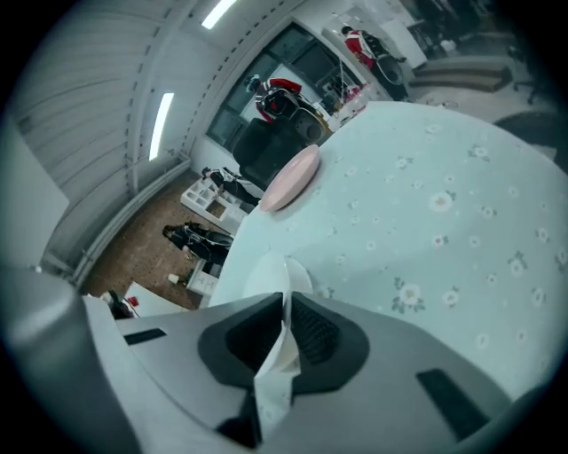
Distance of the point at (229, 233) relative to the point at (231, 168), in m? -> 1.909 metres
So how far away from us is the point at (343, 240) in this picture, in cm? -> 15.4 centimetres
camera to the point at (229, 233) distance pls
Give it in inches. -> 135.4 inches
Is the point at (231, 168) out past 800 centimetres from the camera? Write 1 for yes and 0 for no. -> 0
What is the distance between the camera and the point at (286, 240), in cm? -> 25.3 centimetres
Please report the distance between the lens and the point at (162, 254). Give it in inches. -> 84.2 inches
